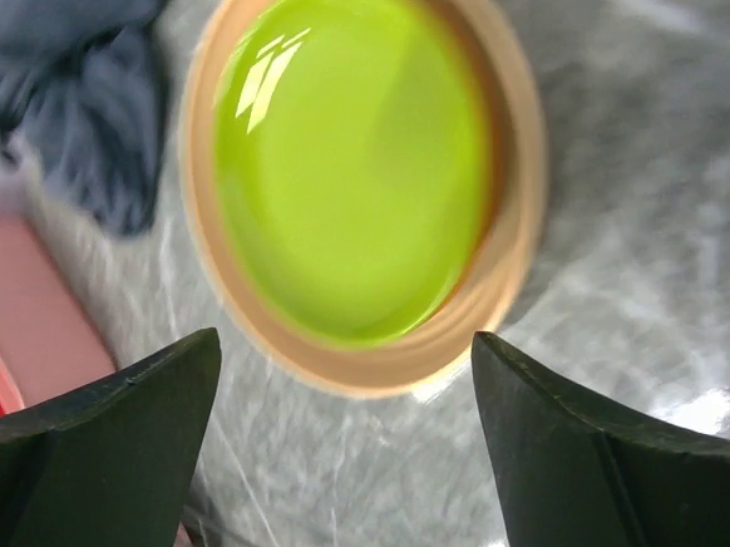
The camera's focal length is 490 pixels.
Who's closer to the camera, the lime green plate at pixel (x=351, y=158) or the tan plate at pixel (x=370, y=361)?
lime green plate
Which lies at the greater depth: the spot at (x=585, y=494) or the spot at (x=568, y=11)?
spot at (x=568, y=11)
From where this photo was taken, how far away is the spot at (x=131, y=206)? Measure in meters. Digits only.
0.350
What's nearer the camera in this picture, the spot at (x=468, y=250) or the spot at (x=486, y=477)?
spot at (x=468, y=250)
